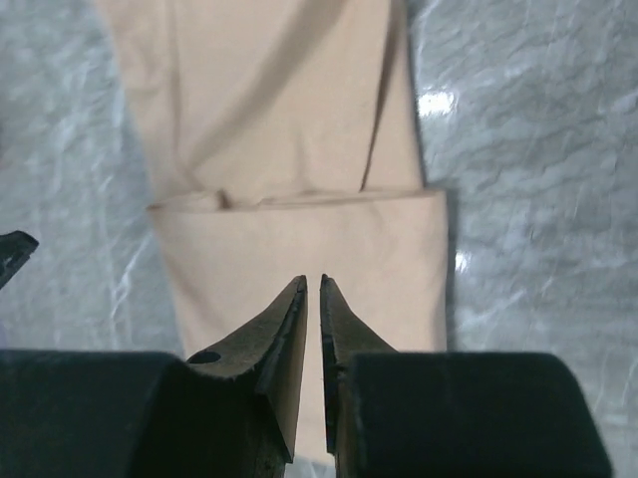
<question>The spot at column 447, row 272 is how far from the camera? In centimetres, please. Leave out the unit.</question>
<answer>22.6</answer>
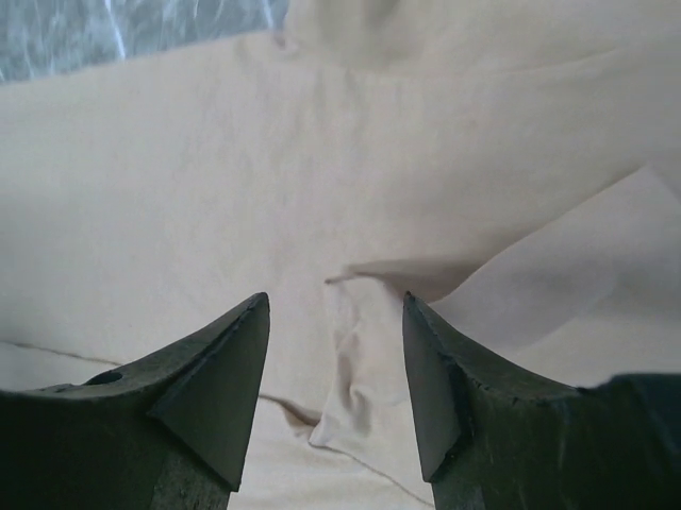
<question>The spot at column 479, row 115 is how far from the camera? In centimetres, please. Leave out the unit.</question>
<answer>18.5</answer>
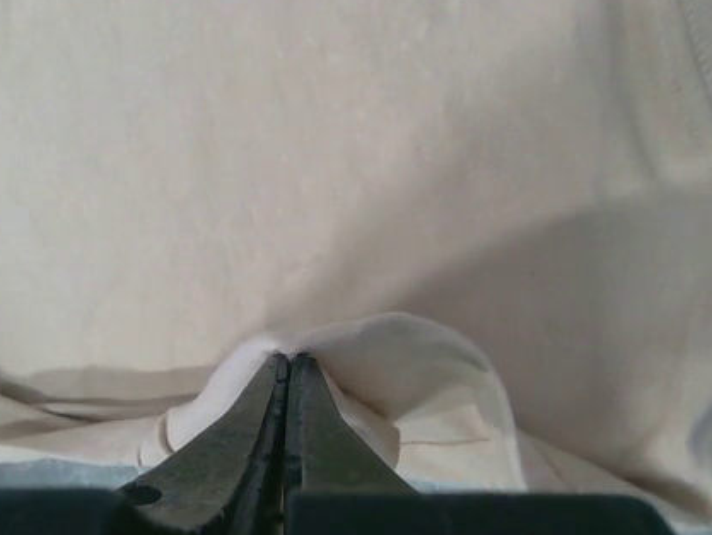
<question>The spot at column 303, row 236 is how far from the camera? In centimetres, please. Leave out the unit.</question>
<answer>27.2</answer>
